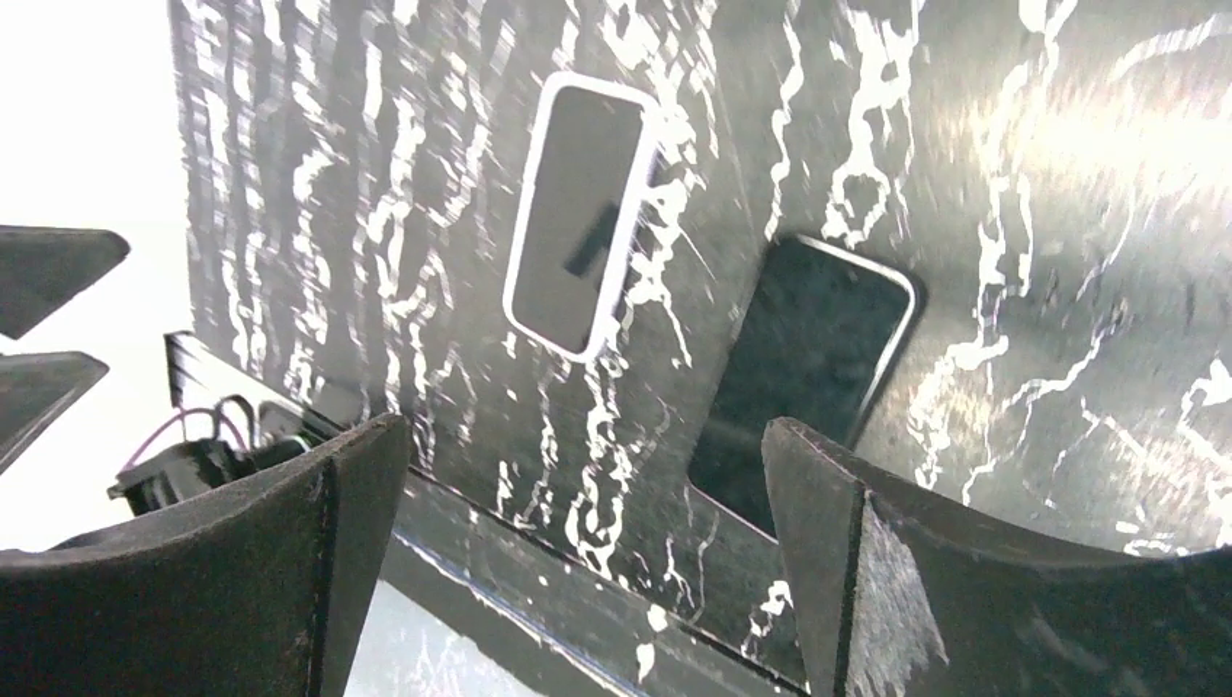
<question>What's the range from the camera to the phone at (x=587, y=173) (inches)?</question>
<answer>13.7</answer>
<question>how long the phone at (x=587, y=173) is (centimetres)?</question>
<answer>15.4</answer>
